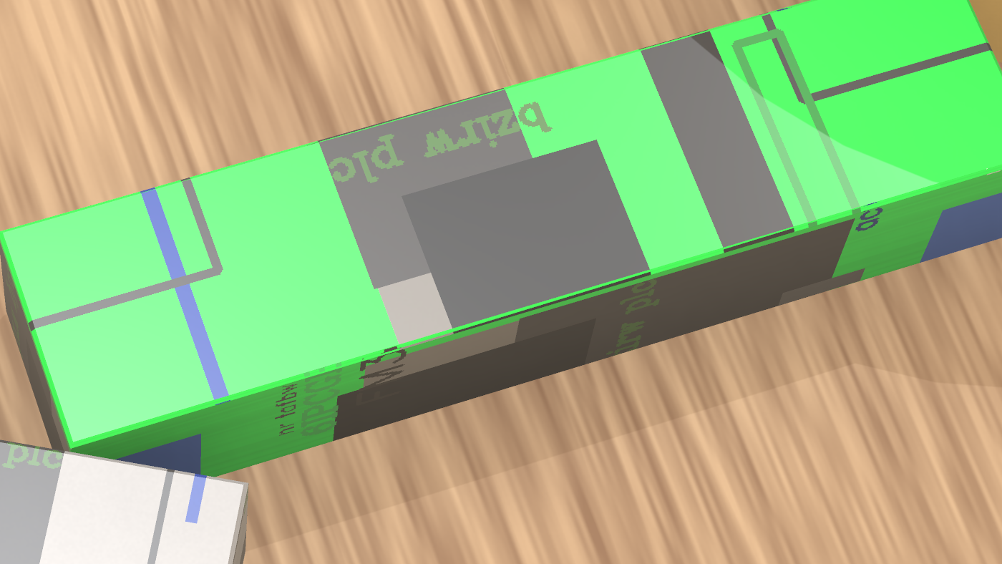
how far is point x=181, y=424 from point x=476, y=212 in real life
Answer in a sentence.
That's roughly 70 millimeters.
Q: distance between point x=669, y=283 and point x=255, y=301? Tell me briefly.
About 80 millimeters, straight-line.
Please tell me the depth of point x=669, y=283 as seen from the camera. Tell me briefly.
696 millimeters from the camera.
